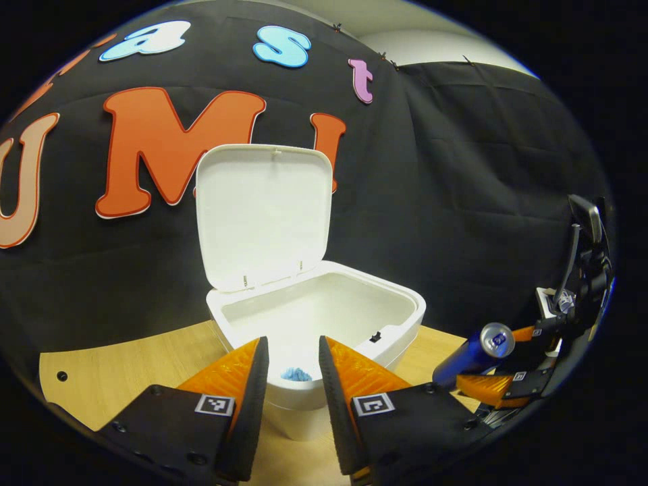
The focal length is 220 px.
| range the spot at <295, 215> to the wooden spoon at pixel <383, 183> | Not in this picture |
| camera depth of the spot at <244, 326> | 0.26 m |
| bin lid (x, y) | <263, 212> |
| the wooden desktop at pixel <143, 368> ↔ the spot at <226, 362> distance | 0.52 m |
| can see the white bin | Yes |
